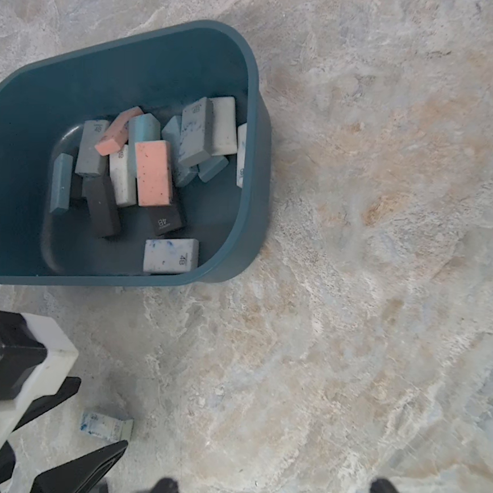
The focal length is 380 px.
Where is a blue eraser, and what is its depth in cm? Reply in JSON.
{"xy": [64, 163], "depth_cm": 32.1}
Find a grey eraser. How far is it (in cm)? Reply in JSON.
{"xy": [196, 120], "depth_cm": 28.0}
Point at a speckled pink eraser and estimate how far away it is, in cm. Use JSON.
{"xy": [151, 151], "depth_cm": 28.4}
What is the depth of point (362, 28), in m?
0.283
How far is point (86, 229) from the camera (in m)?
0.340
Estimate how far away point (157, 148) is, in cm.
28.4
